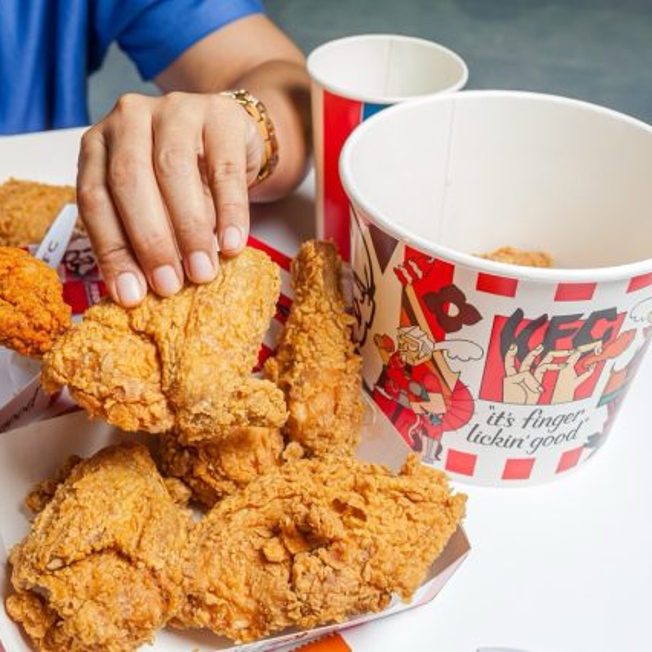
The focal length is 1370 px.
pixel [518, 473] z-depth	0.624 m
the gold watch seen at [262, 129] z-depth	0.729 m
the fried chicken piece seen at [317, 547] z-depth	0.559 m
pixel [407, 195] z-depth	0.683 m
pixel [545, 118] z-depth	0.661 m
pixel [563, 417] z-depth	0.599 m
